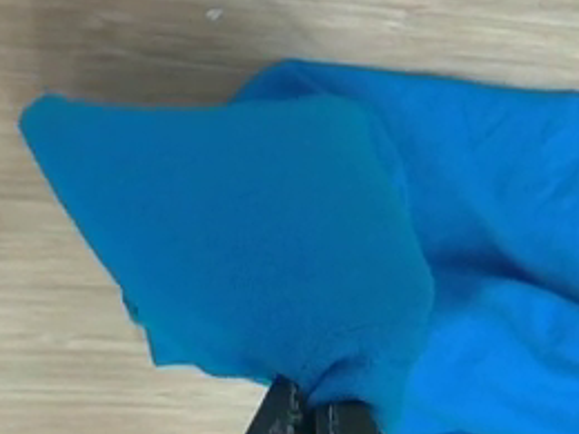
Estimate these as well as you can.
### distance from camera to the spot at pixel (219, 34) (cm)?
around 31.3 centimetres

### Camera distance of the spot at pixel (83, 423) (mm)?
around 344 millimetres

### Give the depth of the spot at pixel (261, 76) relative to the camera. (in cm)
around 31.3 centimetres

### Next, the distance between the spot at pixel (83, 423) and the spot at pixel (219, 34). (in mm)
around 159 millimetres

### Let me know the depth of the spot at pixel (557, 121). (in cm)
around 32.2 centimetres

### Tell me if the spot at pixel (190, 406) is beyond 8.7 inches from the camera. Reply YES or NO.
YES

